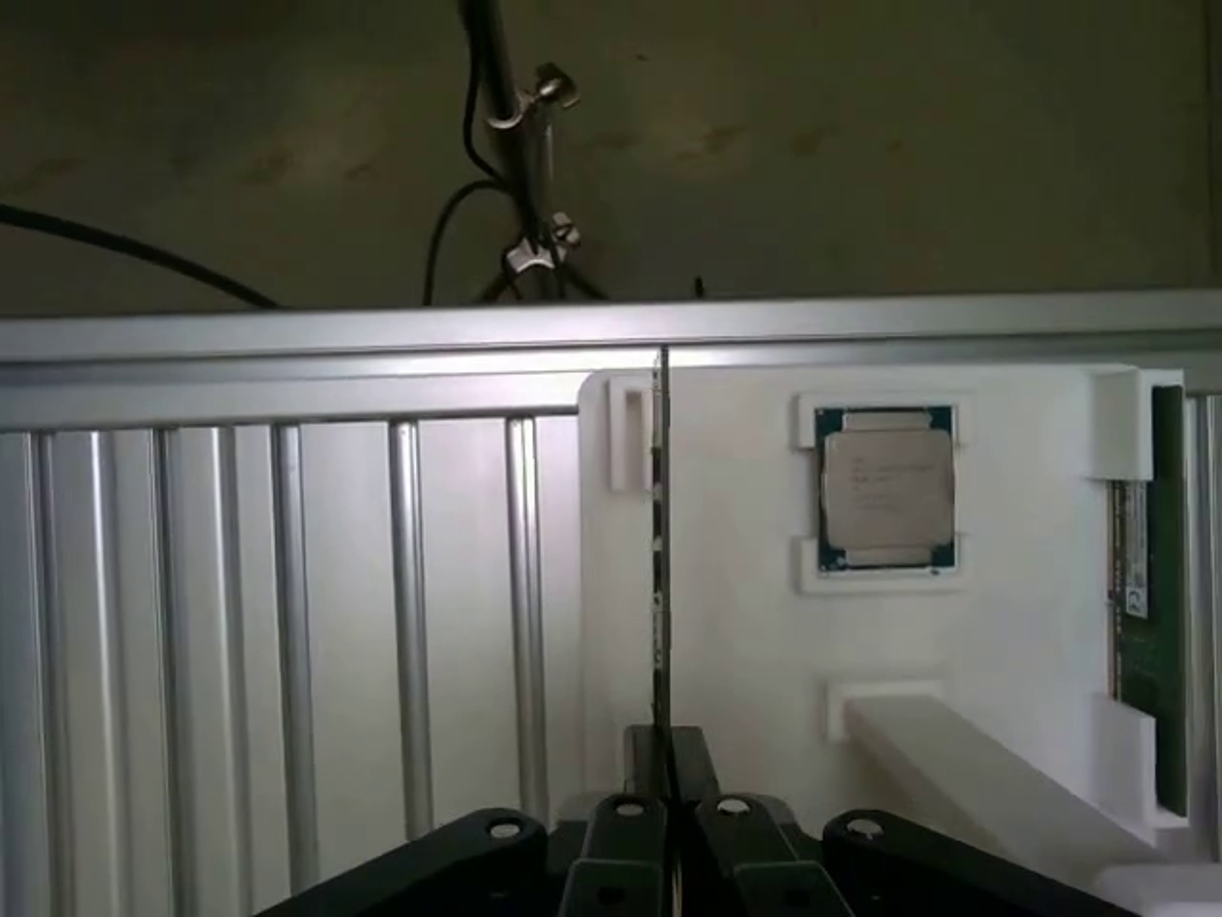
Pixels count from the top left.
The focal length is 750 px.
### How wide is the processor chip, so I know how far to open the claw, in cm? A rough figure will do. Digits only.
4

### camera to the processor chip distance pls
(in cm) A rough figure will do. Digits only.
24

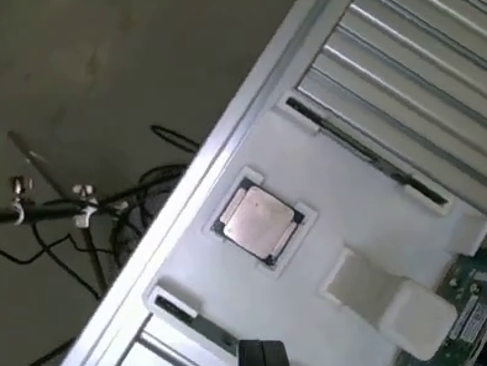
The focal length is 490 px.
### How wide is the square silver CPU chip, so I know how far to open the claw, in cm? A rough figure will do. Digits only.
5

### camera to the square silver CPU chip distance pls
(in cm) A rough figure will do. Digits only.
35

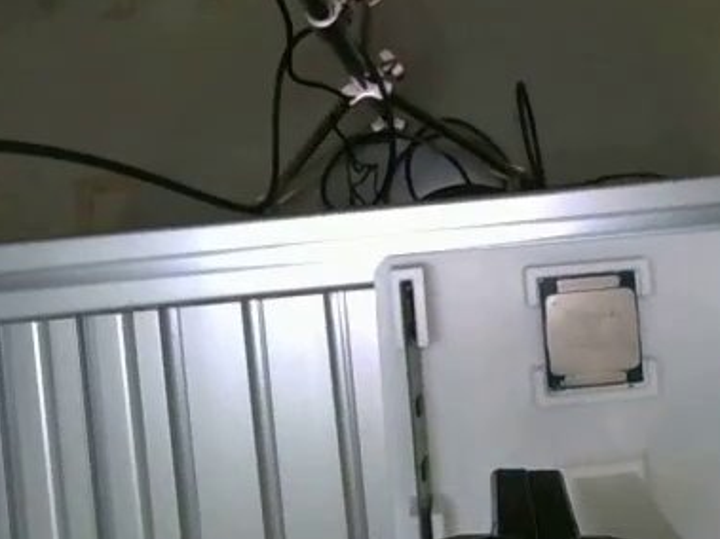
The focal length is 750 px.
### camera to the square silver CPU chip distance pls
(in cm) A rough figure will do. Digits only.
34

